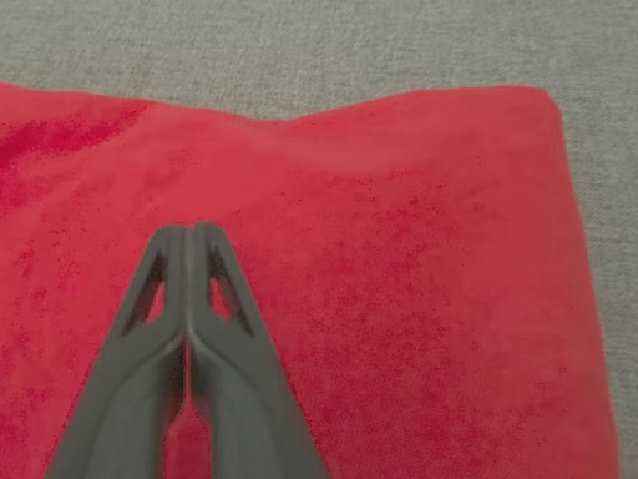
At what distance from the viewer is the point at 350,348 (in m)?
0.134

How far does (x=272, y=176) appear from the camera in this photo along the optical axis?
0.510 ft

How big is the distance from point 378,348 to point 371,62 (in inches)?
4.32

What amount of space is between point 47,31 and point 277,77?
0.100 metres

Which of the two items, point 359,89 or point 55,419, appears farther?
point 359,89

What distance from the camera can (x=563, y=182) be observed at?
0.161 meters

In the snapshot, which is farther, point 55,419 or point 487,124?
point 487,124

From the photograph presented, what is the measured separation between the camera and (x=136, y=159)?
0.529ft

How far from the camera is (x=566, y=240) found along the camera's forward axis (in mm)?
152

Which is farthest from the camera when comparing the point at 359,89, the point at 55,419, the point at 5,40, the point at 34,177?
the point at 5,40

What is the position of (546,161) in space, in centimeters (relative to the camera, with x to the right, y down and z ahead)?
(5.5, -1.9, 16.2)

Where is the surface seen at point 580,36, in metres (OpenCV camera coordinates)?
(0.082, -0.065, 0.210)

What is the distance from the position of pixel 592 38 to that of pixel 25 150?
0.589 feet

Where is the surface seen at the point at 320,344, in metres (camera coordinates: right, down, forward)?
(0.000, 0.022, 0.134)

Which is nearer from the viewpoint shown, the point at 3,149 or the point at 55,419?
the point at 55,419

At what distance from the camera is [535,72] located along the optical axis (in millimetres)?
201

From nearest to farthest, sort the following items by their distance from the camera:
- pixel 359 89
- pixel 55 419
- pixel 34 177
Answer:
pixel 55 419, pixel 34 177, pixel 359 89

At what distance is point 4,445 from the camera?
128mm

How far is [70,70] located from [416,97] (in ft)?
0.416

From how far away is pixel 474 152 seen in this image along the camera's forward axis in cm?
16.0

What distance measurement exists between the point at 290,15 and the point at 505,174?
0.108 meters

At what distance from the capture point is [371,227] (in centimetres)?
14.8

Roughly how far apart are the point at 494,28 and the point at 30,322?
0.567ft
